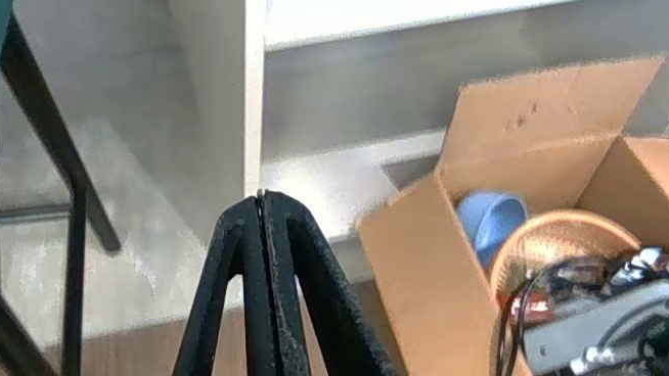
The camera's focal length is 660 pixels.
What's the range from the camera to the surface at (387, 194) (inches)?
Approx. 37.9 in.
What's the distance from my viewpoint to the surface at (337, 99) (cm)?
Approx. 107.9 cm.
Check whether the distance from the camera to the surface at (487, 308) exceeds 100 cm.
No.
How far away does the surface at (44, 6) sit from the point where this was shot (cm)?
Approx. 136.5 cm.
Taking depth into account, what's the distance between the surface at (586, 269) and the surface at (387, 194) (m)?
Approx. 0.267 m.
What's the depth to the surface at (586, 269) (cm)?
Approx. 89.7 cm.
